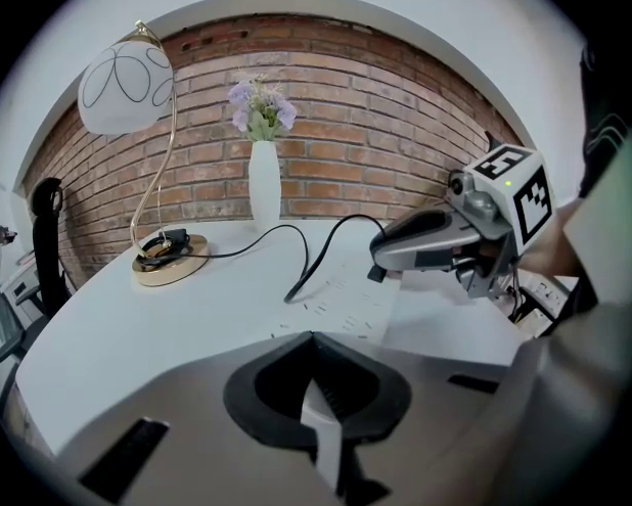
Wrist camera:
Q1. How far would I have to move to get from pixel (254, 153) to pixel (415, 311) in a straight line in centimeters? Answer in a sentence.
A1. My estimate is 40.9 centimetres.

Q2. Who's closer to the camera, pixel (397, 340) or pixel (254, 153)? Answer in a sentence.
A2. The closer one is pixel (397, 340).

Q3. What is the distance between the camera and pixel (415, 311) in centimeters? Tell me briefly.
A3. Approximately 17.7 centimetres.

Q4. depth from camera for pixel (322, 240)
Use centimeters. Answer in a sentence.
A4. It's 36.2 centimetres away.

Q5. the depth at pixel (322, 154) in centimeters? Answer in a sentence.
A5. I'd say 42.4 centimetres.

